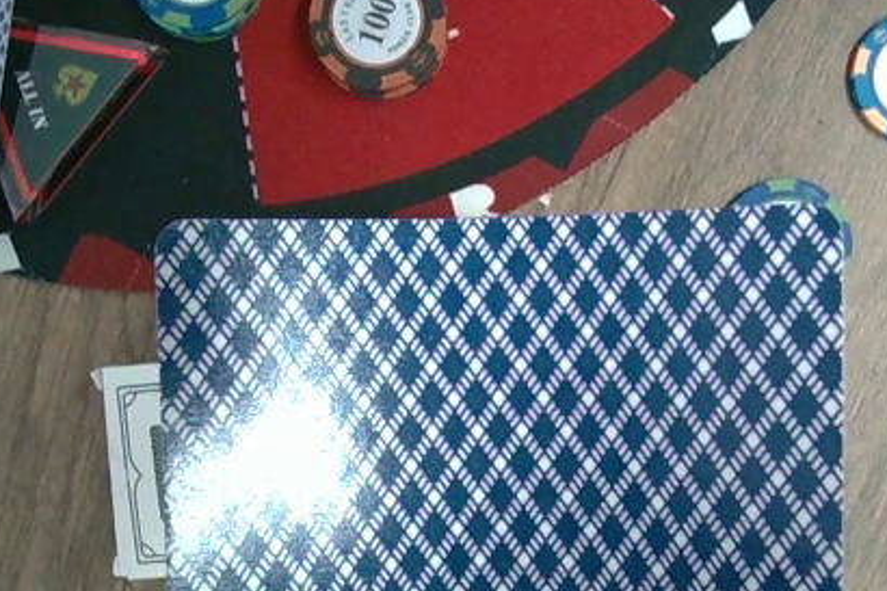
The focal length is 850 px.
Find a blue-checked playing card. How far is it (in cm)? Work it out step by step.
Pixel: (507, 481)
Edge pixels: (169, 519), (840, 519)
Span in pixels = 840 - 169 = 671 px
Physical span ≈ 5.6 cm
Depth = focal length · physical span / span in pixels = 850 · 5.6 / 671 = 7.1 cm
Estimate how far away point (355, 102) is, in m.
0.259
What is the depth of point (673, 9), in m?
0.254
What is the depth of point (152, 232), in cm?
26.4
